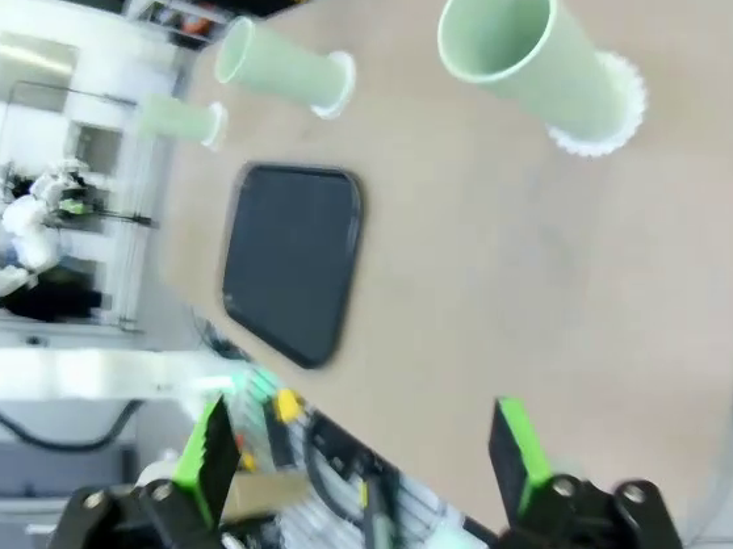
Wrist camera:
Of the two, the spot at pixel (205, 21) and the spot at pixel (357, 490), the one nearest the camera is the spot at pixel (357, 490).
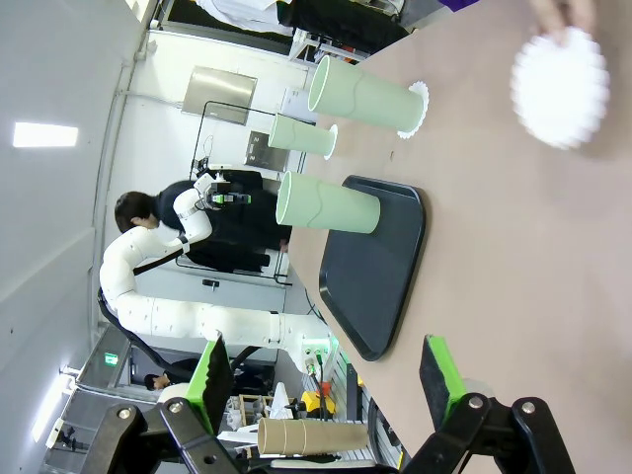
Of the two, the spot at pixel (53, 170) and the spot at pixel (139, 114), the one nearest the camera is the spot at pixel (53, 170).
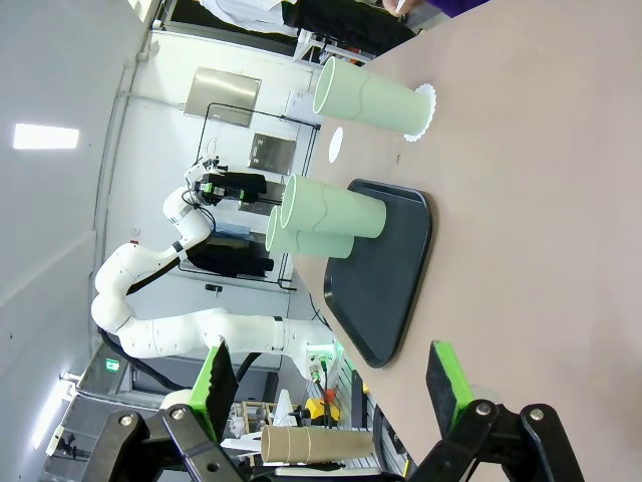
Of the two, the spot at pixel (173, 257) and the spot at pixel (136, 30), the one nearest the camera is the spot at pixel (173, 257).
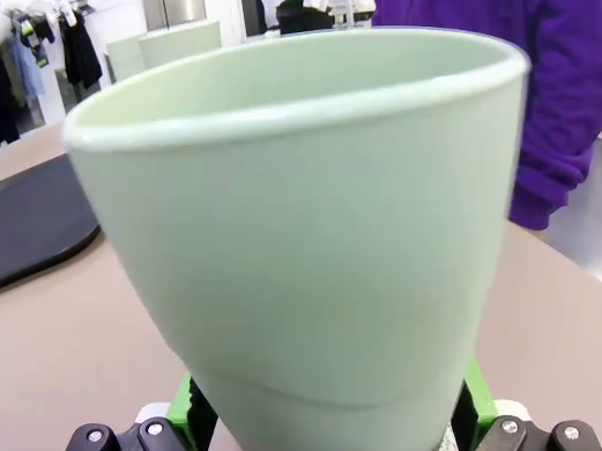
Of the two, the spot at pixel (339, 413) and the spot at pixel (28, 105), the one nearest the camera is the spot at pixel (339, 413).
